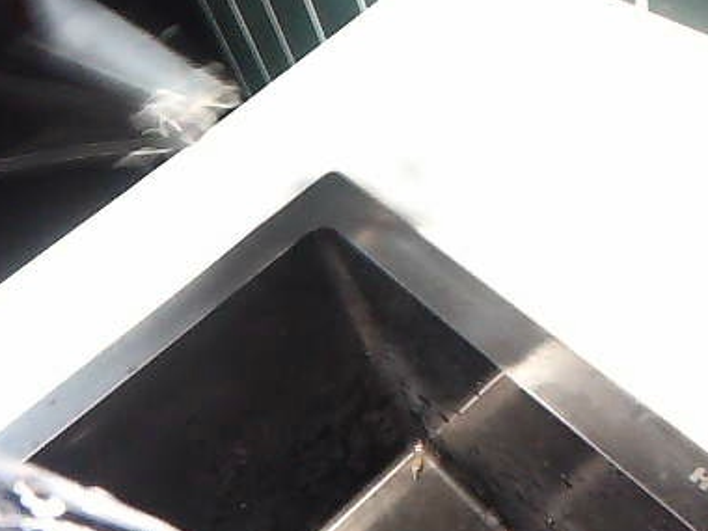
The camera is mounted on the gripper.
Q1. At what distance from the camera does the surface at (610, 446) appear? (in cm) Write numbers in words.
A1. twenty-nine centimetres

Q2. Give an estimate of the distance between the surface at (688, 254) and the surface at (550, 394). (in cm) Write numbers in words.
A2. eight centimetres

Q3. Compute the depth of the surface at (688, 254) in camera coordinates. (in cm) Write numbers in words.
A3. thirty-three centimetres

